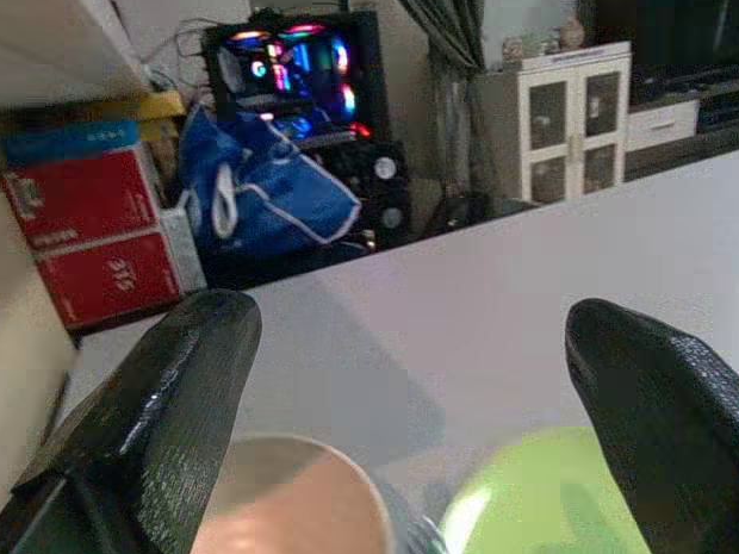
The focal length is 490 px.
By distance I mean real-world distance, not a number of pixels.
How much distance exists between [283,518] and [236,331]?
0.20 m

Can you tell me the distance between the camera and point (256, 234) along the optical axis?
717mm

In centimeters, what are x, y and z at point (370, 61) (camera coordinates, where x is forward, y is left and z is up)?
(105.9, -0.1, 47.5)

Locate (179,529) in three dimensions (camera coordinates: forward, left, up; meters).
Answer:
(0.069, 0.027, -0.036)

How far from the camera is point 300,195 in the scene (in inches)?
29.73

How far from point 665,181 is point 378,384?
0.68m

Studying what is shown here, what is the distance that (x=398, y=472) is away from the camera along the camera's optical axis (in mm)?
306

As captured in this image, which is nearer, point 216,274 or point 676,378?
point 676,378

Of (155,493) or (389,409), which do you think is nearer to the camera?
(155,493)

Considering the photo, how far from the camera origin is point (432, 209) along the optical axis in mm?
959

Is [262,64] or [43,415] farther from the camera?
[262,64]

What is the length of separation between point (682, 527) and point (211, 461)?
0.07 metres

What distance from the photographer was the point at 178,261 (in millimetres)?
646

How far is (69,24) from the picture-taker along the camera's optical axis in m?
0.22

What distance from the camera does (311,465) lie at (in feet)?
0.86

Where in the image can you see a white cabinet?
(560, 106)

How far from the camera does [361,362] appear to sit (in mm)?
433

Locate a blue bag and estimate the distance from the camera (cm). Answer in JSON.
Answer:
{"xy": [280, 198], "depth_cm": 73.7}

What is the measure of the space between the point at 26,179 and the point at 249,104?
1.823 ft
